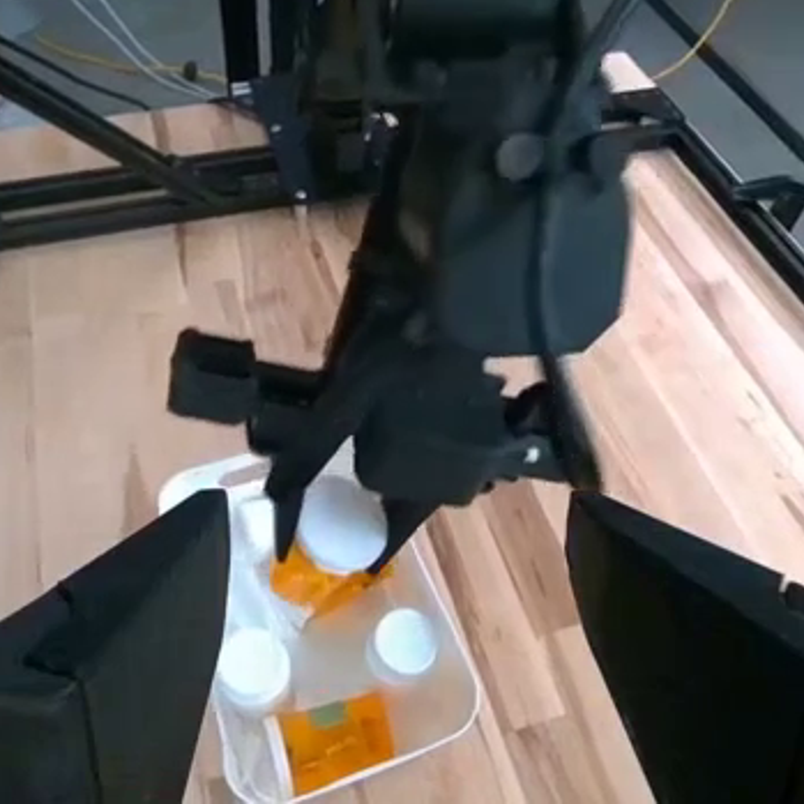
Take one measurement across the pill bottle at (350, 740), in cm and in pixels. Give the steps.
Physical size ≈ 6.2 cm
Opposite edges: (286, 755), (390, 731)
Size in the image = √((390 - 286)² + (755 - 731)²) = 107 px
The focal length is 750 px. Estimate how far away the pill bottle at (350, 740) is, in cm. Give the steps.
Distance from the camera = focal length · physical size / size in the image = 750 · 6.2 / 107 = 43.5 cm
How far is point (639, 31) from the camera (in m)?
2.702
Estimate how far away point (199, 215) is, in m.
0.723
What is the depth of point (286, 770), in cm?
40.3
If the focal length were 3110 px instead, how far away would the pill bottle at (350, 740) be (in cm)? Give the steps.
Distance from the camera = focal length · physical size / size in the image = 3110 · 6.2 / 107 = 180.2 cm
